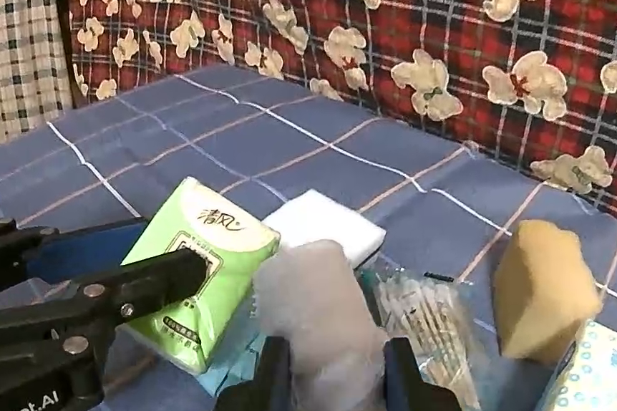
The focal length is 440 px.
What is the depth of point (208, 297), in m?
0.17
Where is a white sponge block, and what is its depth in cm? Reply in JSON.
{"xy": [311, 217], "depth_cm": 25.8}
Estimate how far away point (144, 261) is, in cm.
14.7
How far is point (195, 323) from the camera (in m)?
0.16
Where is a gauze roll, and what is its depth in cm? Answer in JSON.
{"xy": [311, 301], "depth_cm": 12.0}
